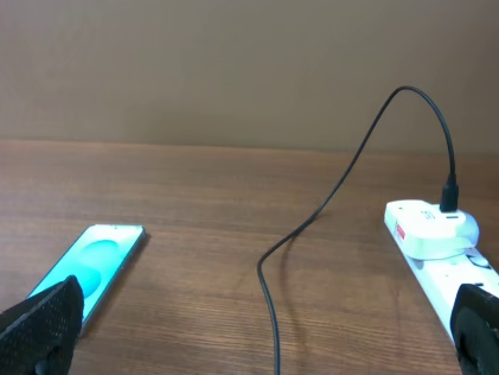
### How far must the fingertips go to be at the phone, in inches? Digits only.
13.5

